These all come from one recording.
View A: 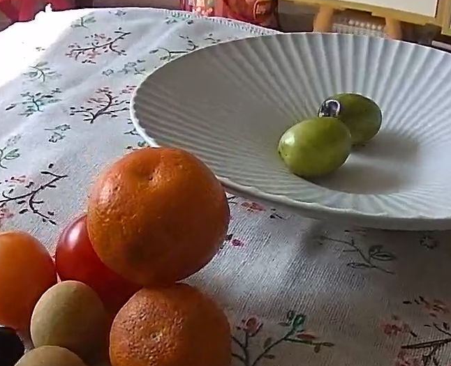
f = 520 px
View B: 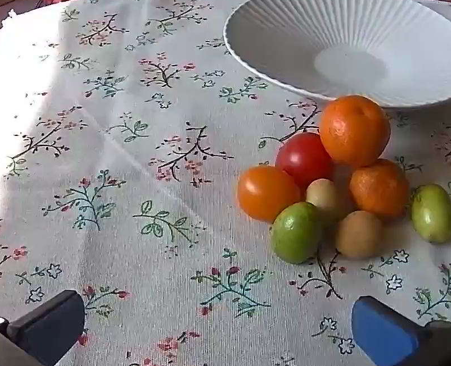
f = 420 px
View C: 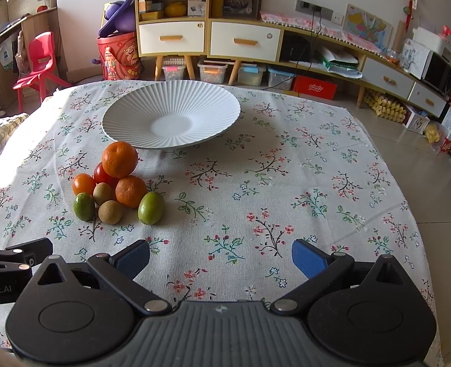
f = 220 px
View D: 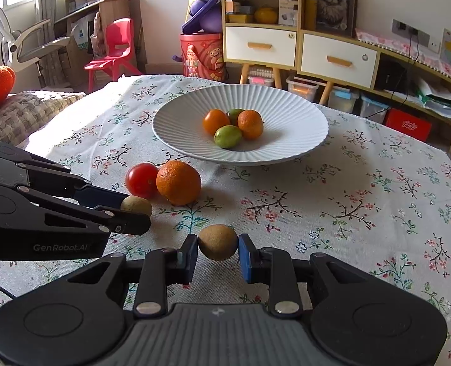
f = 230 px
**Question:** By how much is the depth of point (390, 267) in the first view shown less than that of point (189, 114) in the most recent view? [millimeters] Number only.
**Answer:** 115

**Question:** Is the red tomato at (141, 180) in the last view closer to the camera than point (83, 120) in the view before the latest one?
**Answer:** yep

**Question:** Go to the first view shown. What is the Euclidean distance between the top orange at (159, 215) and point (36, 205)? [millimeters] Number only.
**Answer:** 116

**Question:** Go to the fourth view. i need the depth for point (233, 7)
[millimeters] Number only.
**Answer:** 916

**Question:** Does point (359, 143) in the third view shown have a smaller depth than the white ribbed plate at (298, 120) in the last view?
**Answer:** nope

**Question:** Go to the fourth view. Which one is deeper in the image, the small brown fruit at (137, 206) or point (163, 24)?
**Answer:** point (163, 24)

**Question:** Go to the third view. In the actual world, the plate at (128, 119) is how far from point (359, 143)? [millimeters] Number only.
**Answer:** 426

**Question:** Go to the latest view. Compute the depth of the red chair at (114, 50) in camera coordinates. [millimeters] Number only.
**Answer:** 1279

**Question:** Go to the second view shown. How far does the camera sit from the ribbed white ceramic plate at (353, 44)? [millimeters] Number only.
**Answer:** 361

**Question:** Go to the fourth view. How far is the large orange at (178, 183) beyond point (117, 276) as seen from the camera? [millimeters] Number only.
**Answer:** 123

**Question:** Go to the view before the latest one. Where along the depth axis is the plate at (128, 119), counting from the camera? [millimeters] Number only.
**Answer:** 315

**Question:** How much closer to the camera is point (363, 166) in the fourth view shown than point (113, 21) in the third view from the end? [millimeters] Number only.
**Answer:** 148

